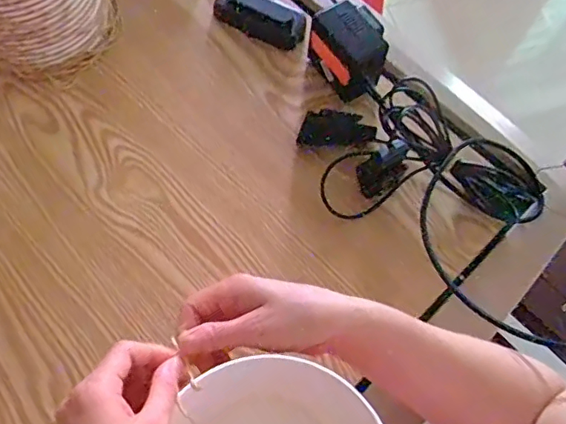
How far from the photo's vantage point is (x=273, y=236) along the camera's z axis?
1.765ft

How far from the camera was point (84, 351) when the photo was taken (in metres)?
0.481

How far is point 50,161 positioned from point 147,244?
0.458 ft

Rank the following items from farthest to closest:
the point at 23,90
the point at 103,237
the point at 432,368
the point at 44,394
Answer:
the point at 23,90 > the point at 103,237 > the point at 44,394 > the point at 432,368

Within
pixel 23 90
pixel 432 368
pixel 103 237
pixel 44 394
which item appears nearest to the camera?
pixel 432 368

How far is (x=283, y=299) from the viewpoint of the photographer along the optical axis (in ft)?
1.234

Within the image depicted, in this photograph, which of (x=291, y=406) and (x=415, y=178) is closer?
(x=291, y=406)

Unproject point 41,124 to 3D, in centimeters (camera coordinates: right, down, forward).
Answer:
(-25.7, -9.3, 57.0)

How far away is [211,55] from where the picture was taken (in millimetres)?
625

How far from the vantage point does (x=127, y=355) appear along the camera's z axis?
336mm

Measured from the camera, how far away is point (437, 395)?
1.359ft

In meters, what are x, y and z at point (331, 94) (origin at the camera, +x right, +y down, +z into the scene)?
(0.053, -0.129, 0.591)

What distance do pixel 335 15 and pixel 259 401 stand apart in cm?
38.6

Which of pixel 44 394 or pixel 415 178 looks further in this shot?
pixel 415 178

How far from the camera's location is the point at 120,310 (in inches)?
19.63

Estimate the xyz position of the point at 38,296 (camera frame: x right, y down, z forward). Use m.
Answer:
(-0.227, 0.079, 0.496)

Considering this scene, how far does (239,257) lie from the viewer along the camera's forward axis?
1.721 feet

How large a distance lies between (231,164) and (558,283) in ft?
2.097

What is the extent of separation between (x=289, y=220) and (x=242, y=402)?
181mm

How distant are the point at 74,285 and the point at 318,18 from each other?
36.4 cm

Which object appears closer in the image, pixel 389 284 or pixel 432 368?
pixel 432 368

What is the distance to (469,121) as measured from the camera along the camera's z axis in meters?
0.608

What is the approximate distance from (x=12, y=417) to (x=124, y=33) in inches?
16.68
